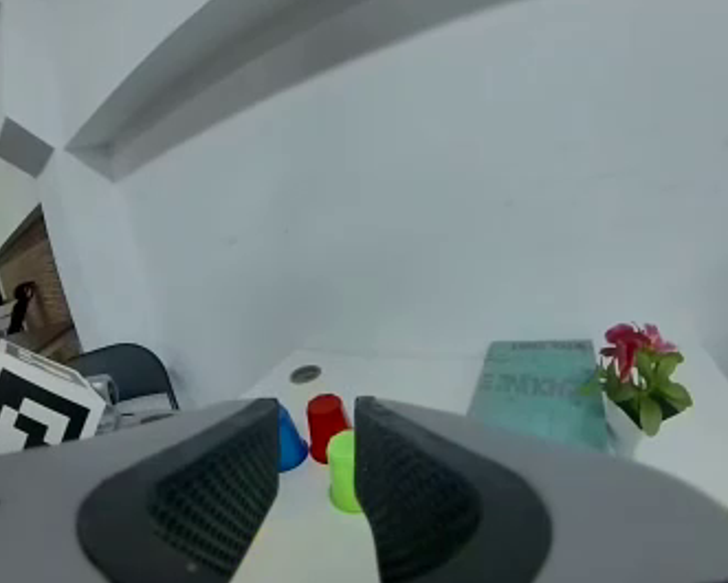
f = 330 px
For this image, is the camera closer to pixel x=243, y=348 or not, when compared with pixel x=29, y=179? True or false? True
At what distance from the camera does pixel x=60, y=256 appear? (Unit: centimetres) 99.0cm
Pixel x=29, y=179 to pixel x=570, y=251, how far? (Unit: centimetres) 226.8cm
